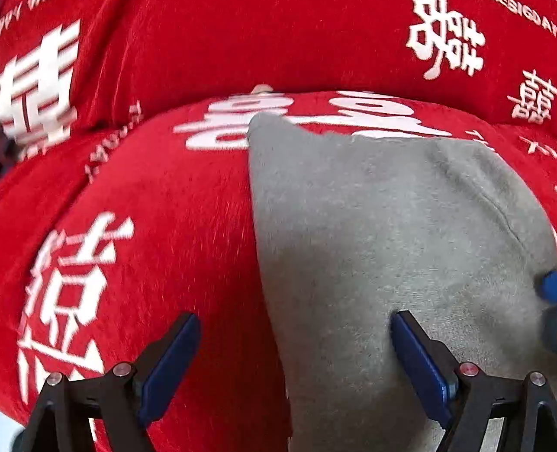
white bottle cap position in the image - No white bottle cap in this image
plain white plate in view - False
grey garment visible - True
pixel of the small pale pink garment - Not found
